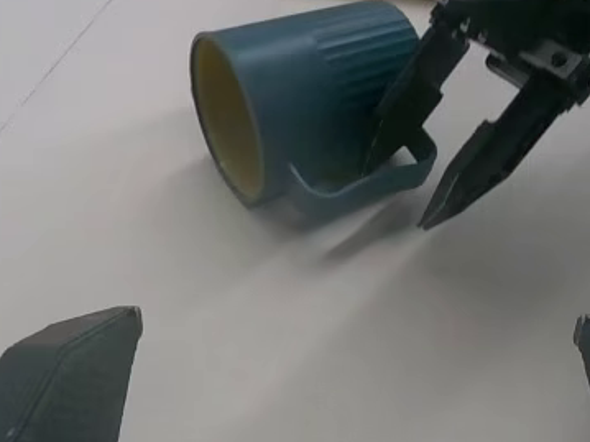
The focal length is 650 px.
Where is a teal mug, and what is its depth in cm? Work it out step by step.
Pixel: (299, 104)
Edges: (295, 15), (335, 217)
Span in the image = √((335 − 295)² + (217 − 15)²) = 206 px
True span ≈ 9.1 cm
Depth = focal length × true span / span in the image = 650 × 9.1 / 206 = 28.7 cm
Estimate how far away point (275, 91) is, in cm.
27.2
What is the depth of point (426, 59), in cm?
27.2
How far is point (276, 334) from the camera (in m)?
0.271
